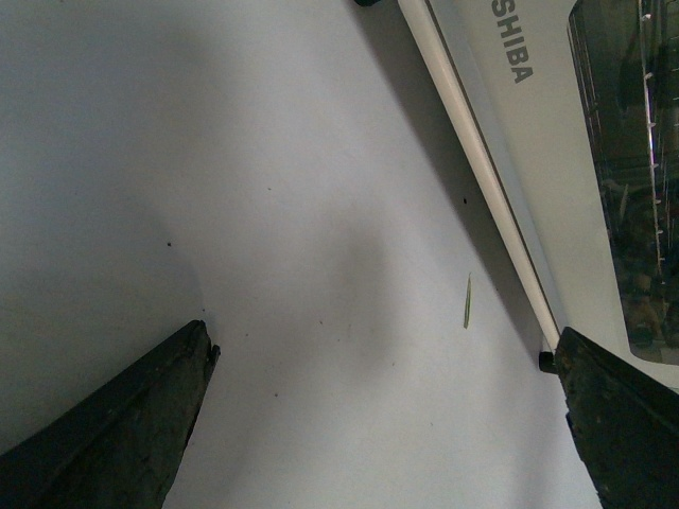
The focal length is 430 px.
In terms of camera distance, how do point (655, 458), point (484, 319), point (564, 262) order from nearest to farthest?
point (655, 458) < point (564, 262) < point (484, 319)

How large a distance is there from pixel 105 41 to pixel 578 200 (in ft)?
0.55

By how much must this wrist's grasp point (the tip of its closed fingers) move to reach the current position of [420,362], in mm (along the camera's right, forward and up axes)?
(28, 91, -25)

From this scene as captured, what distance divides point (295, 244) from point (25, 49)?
76 millimetres

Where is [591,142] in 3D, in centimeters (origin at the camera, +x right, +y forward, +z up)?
(8.9, 14.7, 4.1)

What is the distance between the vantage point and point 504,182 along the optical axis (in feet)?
0.56

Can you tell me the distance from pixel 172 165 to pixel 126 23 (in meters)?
0.03

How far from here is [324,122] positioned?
14.4cm

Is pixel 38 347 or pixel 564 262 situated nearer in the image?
pixel 38 347

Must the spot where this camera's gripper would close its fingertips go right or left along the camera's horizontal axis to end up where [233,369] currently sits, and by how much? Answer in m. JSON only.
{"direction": "left", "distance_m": 0.036}

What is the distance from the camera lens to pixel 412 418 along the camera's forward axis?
18.3 cm

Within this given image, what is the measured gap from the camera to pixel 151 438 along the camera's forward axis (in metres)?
0.07

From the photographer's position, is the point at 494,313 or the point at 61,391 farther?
the point at 494,313

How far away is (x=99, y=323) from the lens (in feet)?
0.27

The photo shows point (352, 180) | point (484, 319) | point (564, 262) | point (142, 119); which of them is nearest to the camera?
point (142, 119)

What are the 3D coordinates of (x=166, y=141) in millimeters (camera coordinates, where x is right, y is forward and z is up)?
(-39, 96, 27)

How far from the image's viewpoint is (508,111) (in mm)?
148

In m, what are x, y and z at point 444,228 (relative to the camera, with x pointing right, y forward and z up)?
(0.055, 0.220, 0.017)

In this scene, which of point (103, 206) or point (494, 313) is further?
point (494, 313)

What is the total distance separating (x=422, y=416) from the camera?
0.19 meters

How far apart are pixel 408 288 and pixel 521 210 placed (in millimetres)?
59

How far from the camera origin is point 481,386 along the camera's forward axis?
0.826 feet

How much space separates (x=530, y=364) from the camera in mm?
340

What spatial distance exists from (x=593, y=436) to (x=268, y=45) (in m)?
0.13

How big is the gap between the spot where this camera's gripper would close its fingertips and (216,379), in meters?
0.04

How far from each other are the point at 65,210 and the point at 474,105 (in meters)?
0.13

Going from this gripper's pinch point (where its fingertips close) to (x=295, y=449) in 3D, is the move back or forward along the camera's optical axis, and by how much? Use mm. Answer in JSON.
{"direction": "forward", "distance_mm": 24}
